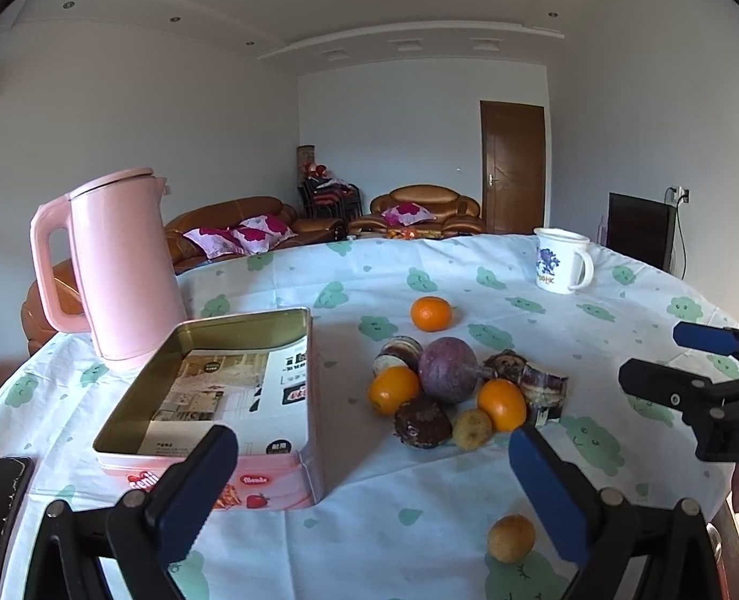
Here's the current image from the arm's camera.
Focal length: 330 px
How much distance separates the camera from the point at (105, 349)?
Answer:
The depth is 0.30m.
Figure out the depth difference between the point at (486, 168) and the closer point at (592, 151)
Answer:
Something like 1.55m.
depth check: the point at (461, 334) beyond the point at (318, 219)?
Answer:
no
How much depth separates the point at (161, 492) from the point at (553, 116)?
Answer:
My estimate is 3.22m.
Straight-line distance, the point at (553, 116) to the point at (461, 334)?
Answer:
They're about 4.45m apart.
